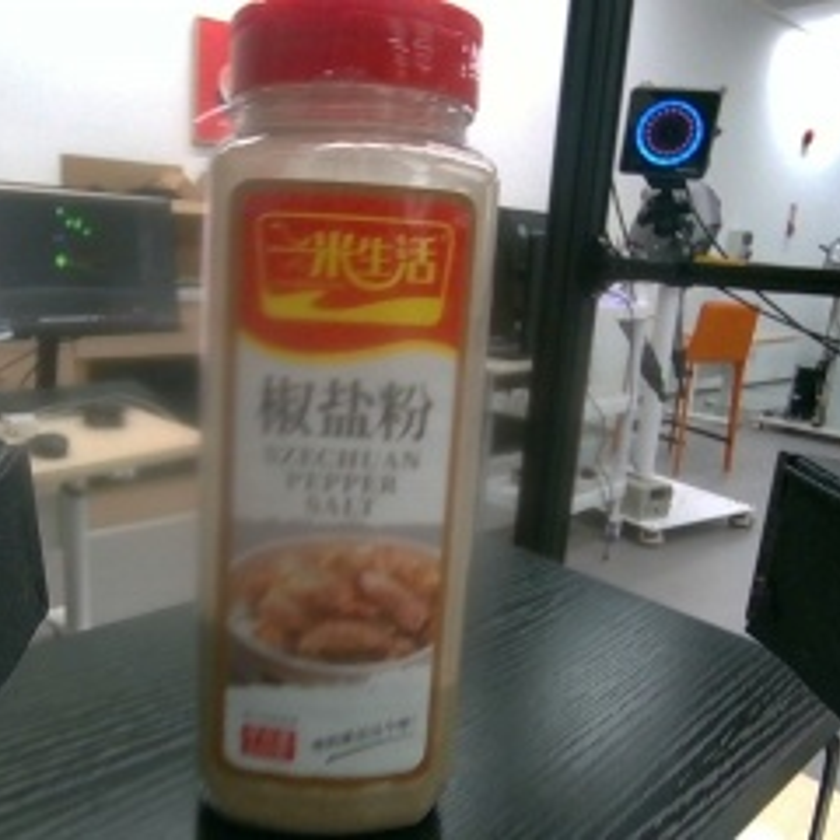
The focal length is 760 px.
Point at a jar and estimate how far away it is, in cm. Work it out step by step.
Pixel: (344, 421)
Edge pixels: (206, 413), (482, 421)
Apparent size = sqrt((482 - 206)^2 + (421 - 413)^2) = 276 px
Physical size ≈ 6.7 cm
Distance from the camera = focal length * physical size / apparent size = 760 * 6.7 / 276 = 18.4 cm
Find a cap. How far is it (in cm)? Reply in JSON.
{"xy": [355, 43], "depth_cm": 16.3}
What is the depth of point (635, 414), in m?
2.85
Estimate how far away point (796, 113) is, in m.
5.10
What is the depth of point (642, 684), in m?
0.27
